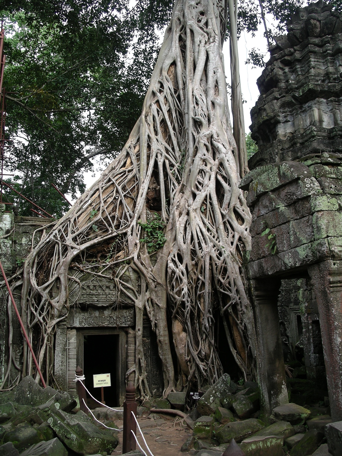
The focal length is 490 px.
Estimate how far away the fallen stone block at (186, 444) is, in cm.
720.0
